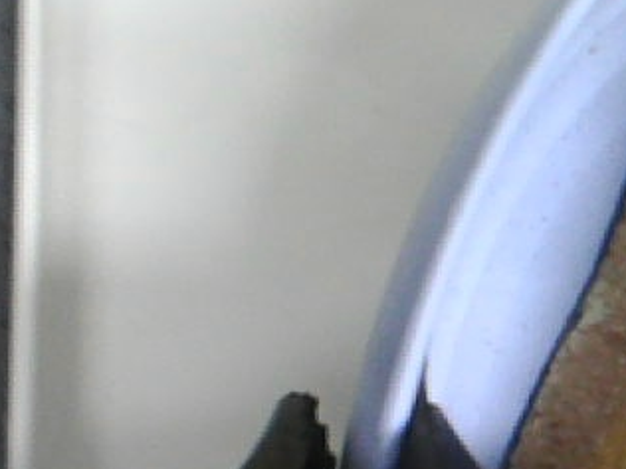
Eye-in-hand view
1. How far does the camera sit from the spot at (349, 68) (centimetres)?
Its depth is about 24.2cm.
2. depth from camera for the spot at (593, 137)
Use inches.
It's roughly 6.1in from the lens.
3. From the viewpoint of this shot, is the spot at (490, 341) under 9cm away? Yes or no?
no
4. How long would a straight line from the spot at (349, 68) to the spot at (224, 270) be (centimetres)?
I get 6.4cm.
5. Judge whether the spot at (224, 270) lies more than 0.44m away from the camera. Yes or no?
no
